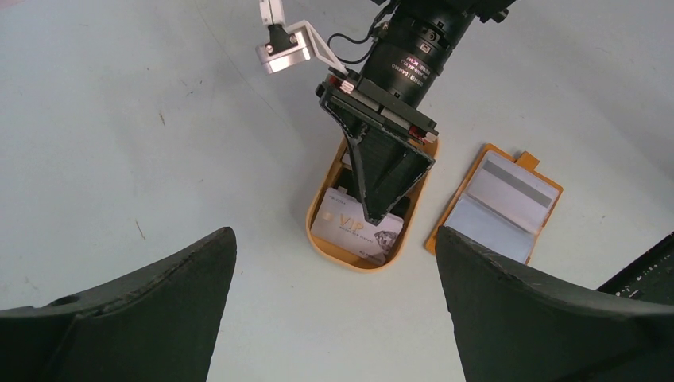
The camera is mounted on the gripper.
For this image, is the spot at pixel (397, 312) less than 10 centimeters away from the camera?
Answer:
No.
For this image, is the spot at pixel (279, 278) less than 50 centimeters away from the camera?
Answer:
Yes.
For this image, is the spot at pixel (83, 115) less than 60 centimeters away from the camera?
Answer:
Yes.
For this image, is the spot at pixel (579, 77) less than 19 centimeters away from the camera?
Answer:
No.
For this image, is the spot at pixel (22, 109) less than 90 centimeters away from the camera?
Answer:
Yes.
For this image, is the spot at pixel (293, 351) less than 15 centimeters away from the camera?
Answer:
No.
